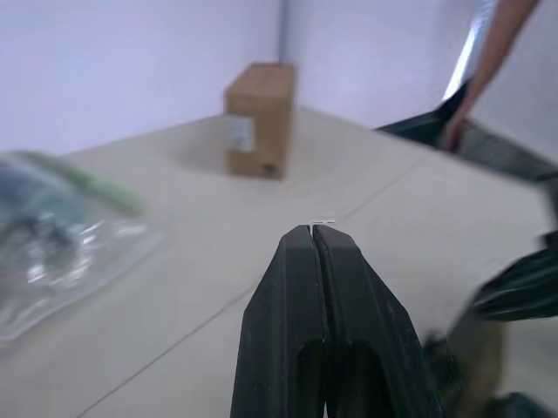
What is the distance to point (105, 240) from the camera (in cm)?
33.9

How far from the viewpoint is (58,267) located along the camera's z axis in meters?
0.301

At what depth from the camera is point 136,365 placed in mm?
254

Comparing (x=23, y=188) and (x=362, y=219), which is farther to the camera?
(x=362, y=219)

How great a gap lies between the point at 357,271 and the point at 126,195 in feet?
1.378

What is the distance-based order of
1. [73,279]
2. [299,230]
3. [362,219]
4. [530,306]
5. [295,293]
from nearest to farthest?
[295,293]
[299,230]
[530,306]
[73,279]
[362,219]

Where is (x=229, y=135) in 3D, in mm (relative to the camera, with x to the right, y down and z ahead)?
(-67, -100, 468)

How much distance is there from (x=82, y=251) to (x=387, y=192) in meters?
0.387

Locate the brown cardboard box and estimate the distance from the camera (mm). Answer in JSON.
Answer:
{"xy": [259, 119], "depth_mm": 452}

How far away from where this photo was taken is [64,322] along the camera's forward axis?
0.915 ft

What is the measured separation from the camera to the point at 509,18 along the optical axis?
0.793 meters

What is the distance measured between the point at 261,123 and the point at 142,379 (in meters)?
0.324

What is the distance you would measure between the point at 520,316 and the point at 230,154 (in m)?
0.386

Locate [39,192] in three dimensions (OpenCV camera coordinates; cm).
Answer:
(-23.8, -1.7, 34.0)

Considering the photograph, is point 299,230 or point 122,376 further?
point 122,376

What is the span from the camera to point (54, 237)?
12.33 inches

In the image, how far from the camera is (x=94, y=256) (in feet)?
1.060

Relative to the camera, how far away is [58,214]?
32.8 cm
